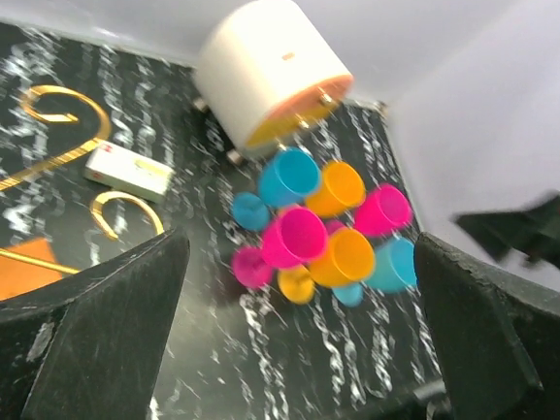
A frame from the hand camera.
Move the golden hook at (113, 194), not the camera: which way, horizontally, gets it centred in the image?
right
Fingers open to 1 in. Is the small box at (115, 167) too wide for them?
yep
